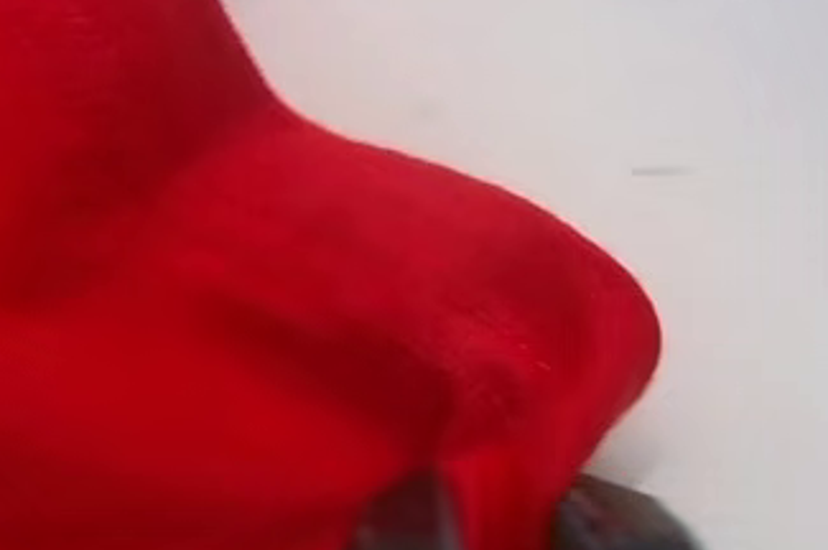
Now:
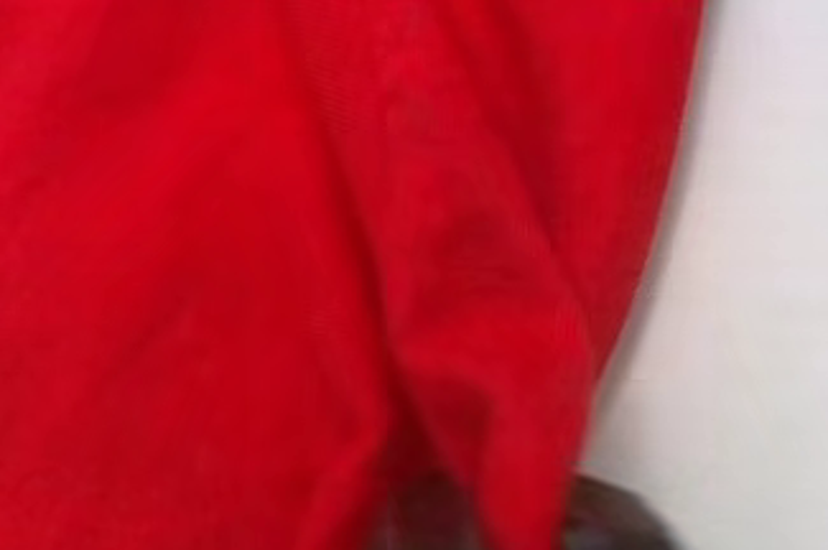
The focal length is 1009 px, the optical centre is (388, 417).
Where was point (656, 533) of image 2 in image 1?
on the gripper
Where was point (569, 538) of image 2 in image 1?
on the gripper
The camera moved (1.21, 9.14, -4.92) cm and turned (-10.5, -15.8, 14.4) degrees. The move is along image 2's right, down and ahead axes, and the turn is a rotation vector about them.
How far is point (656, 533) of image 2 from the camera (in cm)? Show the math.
In image 1: it moves with the camera, so can't triangulate
Depth by eye ≈ 7.3 cm
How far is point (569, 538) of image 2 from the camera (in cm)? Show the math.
In image 1: it moves with the camera, so can't triangulate
Depth by eye ≈ 7.1 cm
